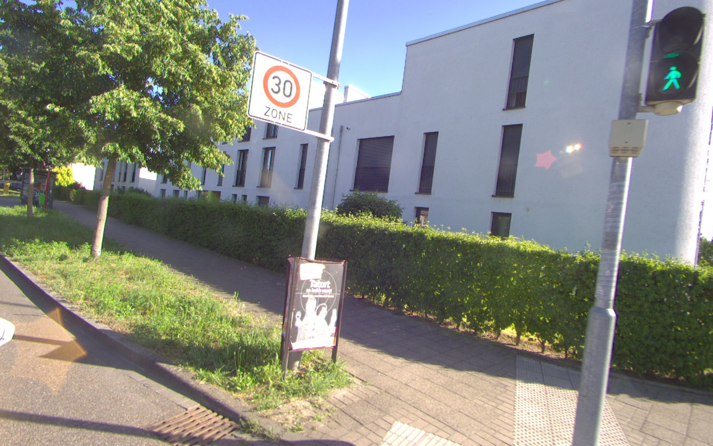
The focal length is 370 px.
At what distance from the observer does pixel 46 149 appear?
584 inches

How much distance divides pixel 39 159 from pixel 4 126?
5.18 ft

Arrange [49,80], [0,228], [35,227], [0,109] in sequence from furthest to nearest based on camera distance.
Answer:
[0,109] → [35,227] → [0,228] → [49,80]

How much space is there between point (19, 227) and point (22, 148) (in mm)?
4066

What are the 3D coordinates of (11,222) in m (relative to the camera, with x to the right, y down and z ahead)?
(-12.39, -0.35, 13.09)

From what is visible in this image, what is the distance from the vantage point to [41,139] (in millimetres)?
13833

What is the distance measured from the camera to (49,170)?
22.3 m

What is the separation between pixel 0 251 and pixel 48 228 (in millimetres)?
4136

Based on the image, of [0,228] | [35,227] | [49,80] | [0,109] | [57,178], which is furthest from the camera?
[57,178]

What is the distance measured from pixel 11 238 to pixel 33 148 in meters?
5.65

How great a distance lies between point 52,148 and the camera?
14236 millimetres

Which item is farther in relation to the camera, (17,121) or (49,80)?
(17,121)

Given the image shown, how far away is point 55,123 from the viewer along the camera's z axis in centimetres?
1365

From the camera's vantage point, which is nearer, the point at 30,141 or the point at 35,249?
the point at 35,249

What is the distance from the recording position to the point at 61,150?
570 inches

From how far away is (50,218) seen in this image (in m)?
15.5

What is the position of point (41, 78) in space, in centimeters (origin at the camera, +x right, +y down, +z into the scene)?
(-670, -314, 776)

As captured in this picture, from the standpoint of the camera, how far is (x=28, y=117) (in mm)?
14833

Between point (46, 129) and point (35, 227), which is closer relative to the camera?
point (35, 227)

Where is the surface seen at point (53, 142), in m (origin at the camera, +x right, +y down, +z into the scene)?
(-11.81, -3.38, 14.22)

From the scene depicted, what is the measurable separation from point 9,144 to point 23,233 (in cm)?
573

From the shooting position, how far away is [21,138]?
13.1m

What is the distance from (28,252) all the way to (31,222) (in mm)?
9372
